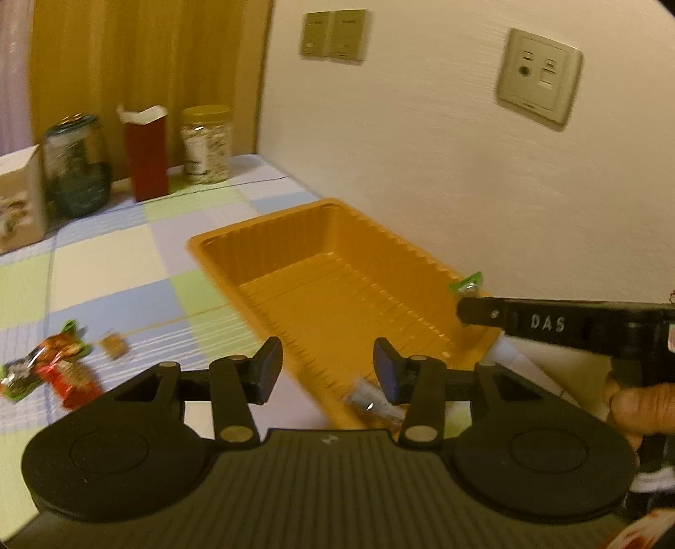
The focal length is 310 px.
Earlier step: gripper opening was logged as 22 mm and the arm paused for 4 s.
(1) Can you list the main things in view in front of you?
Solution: I can see an orange tray, some wrapped items, two jars, a dark red open carton and a box on a checked tablecloth, with switches and a socket on the wall.
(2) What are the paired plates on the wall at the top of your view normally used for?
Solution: Switching lights on and off
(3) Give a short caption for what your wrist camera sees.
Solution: Gripper facing a tabletop scene
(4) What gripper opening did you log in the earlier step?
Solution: The gripper opening was logged as 22 mm.
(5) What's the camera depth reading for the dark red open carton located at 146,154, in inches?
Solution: around 17.1 inches
